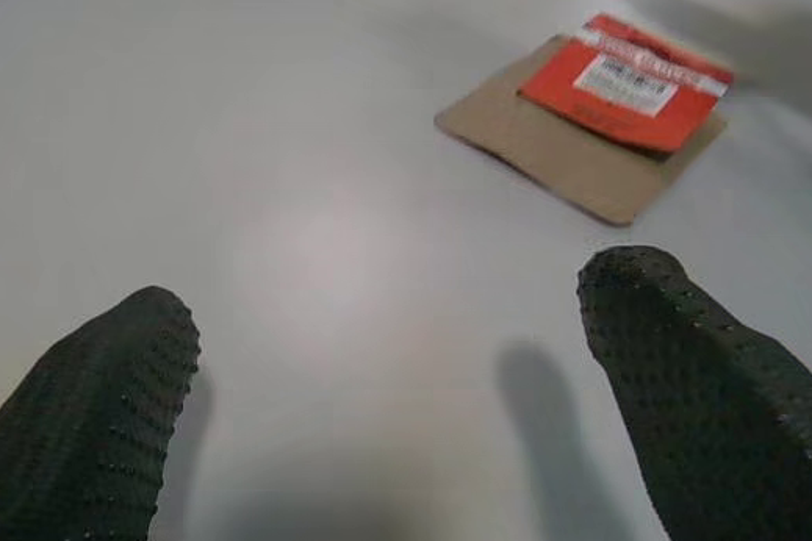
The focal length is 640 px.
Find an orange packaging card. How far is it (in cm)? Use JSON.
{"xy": [617, 80], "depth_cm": 20.9}
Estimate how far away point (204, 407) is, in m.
0.124
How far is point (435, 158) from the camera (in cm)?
18.1
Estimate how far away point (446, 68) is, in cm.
21.6
